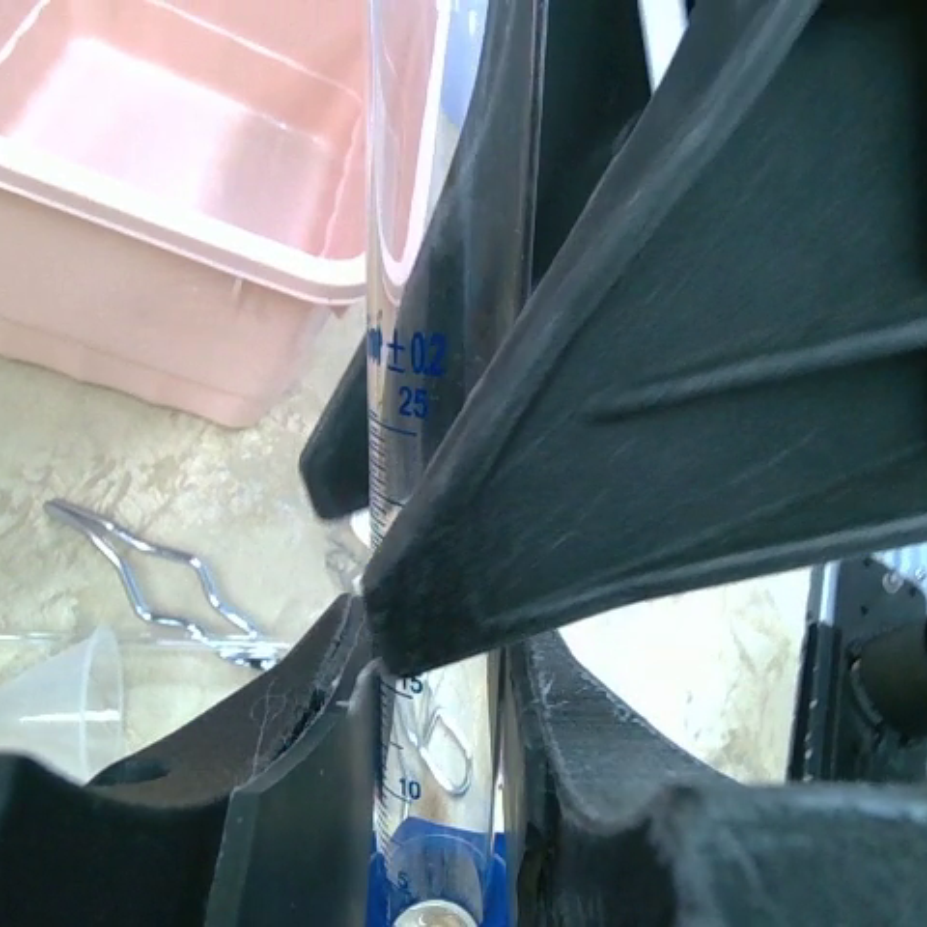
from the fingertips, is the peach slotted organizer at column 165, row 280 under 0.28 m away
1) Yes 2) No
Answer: 1
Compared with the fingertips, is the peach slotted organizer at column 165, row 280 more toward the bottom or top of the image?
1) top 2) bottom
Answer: 1
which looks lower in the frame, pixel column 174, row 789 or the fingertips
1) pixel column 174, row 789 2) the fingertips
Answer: 1
